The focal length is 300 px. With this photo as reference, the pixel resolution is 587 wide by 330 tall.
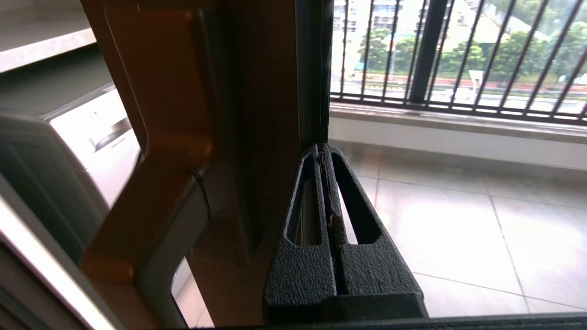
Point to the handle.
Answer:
[158,115]

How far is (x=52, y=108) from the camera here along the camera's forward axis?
62.0 cm

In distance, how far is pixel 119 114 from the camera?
74.3 cm
